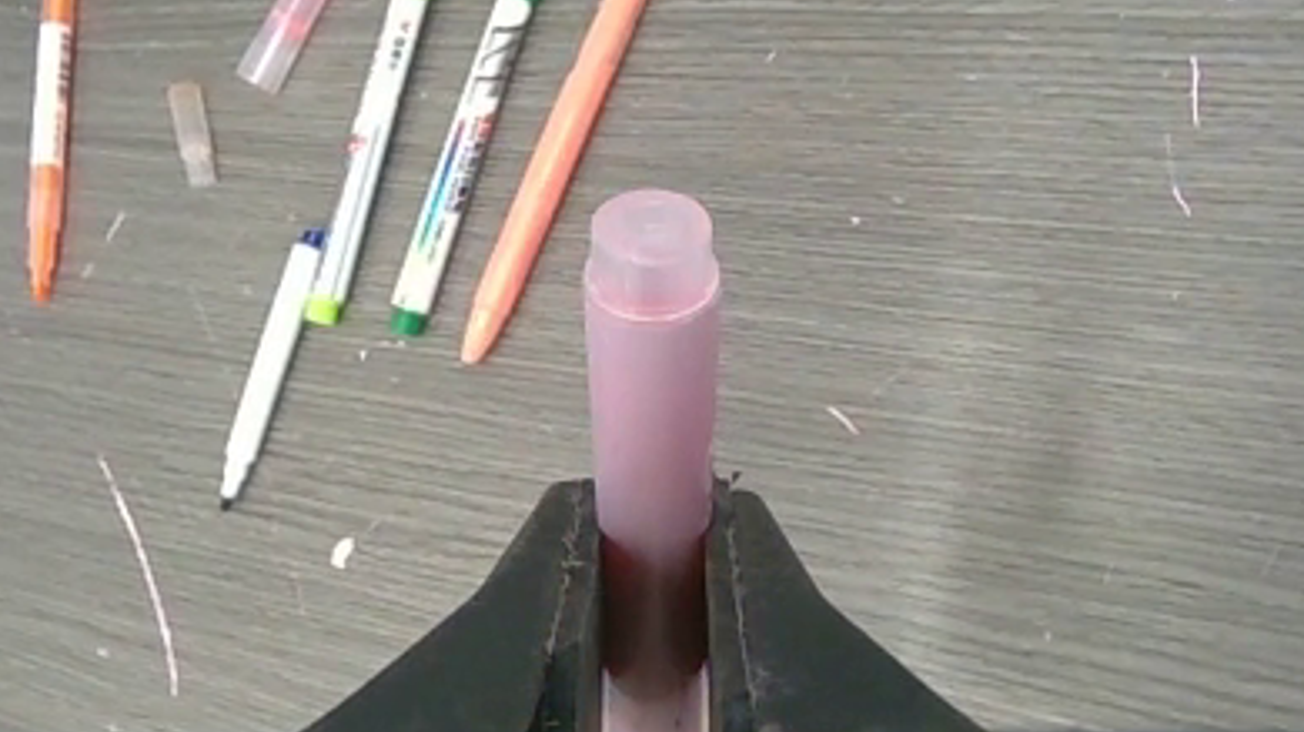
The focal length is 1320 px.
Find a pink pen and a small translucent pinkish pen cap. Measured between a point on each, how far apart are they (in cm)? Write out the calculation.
Pink pen: at (653, 285), depth: about 10.5 cm
Small translucent pinkish pen cap: at (295, 15), depth: about 40.0 cm
Offset in the image plane: about 14.8 cm
Depth offset = 40.0 - 10.5 = 29.5 cm
Straight-line distance = sqrt(offset in the image plane^2 + depth offset^2) = sqrt(14.8^2 + 29.5^2) = 33.0 cm
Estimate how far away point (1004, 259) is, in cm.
31.9
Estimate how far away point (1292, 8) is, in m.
0.30
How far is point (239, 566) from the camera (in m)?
0.39
